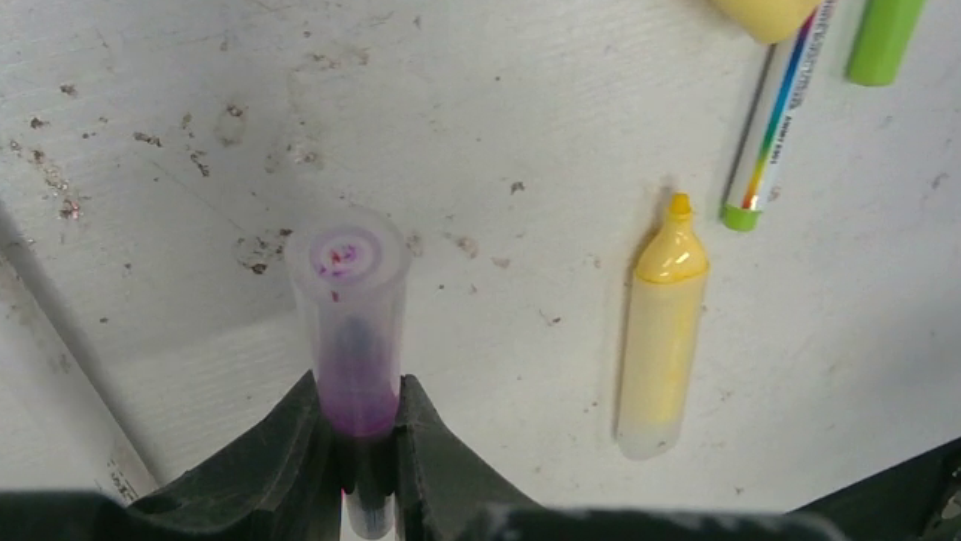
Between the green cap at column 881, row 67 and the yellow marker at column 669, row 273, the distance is 81mm.
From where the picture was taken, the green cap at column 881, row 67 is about 181mm away.
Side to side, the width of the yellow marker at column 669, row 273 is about 22mm.
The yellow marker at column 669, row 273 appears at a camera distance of 192mm.
